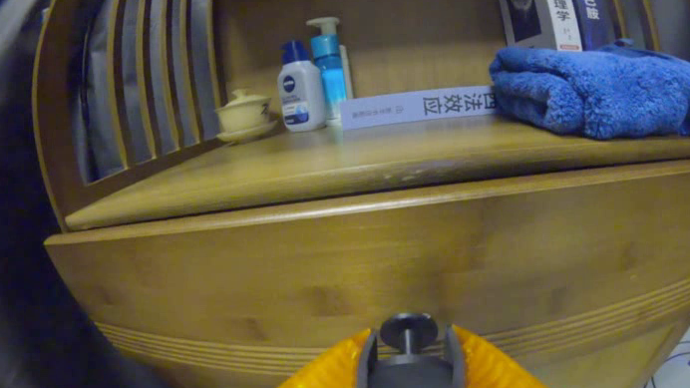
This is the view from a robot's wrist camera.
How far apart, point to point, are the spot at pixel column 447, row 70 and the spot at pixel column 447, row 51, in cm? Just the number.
4.5
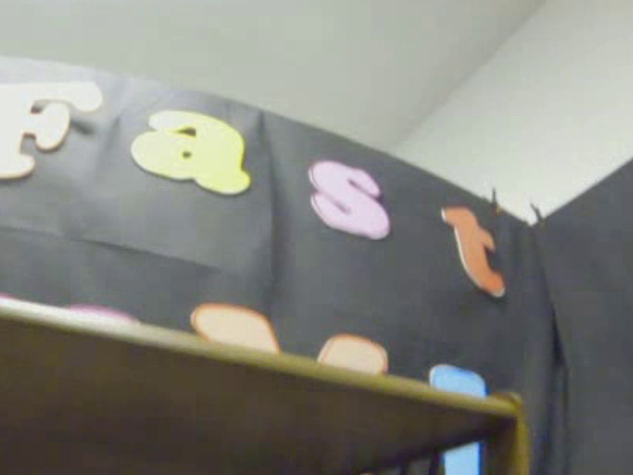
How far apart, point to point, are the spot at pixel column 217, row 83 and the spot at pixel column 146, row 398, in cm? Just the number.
193.5
